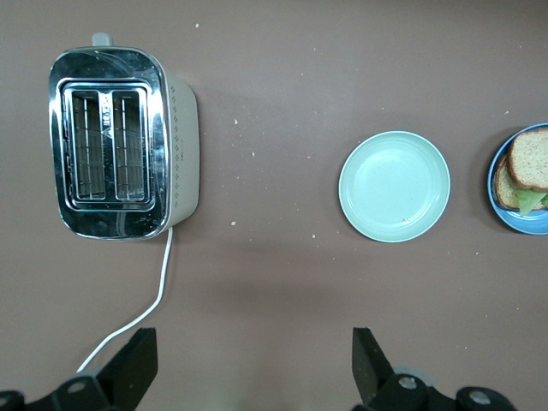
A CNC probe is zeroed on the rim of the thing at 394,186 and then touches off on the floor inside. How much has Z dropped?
About 1 centimeter
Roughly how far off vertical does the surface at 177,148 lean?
About 0°
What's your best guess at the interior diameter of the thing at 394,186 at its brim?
About 18 centimeters
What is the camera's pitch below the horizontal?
About 83°
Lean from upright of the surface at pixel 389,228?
About 75°
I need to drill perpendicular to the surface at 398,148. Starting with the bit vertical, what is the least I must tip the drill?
About 10°
